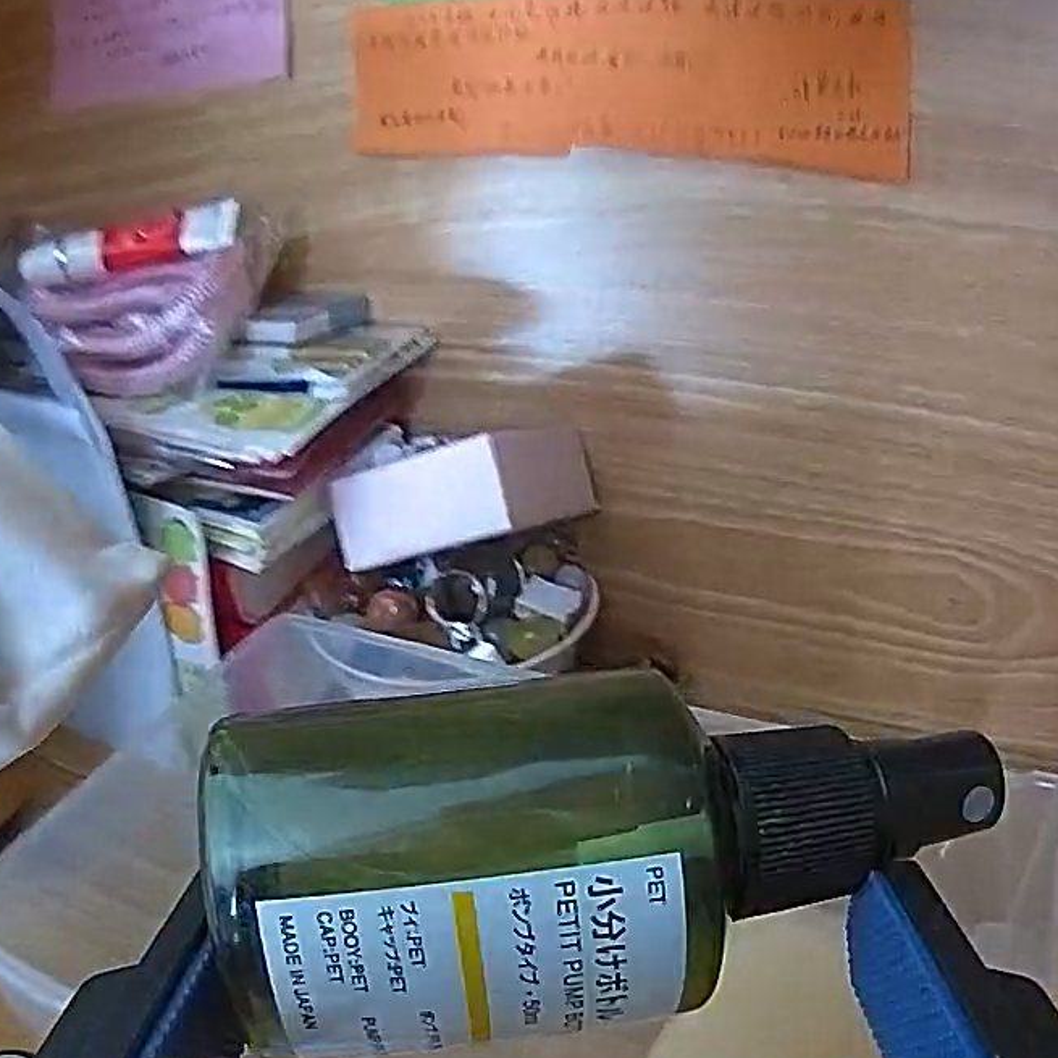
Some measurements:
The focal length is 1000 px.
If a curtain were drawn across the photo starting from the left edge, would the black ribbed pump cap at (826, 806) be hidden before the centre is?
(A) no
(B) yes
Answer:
(A)
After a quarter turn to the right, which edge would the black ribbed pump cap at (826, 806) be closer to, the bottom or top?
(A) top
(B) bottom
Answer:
(B)
